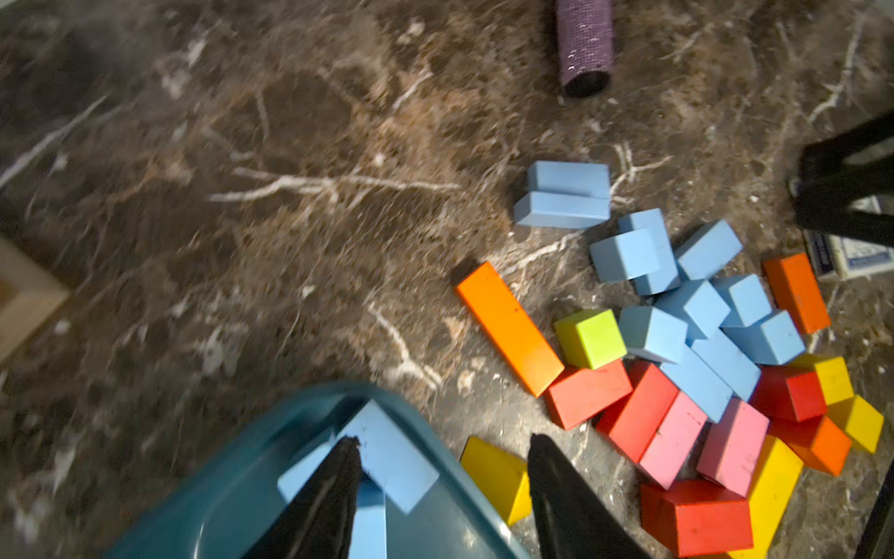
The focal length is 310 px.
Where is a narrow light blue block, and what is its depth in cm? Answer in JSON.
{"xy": [712, 247], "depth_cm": 25.3}
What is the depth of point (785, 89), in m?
0.314
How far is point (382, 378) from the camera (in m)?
0.210
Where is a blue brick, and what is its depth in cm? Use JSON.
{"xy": [694, 301], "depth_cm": 22.6}
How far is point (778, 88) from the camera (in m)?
0.312
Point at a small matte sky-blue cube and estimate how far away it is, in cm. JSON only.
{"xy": [625, 255], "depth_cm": 22.1}
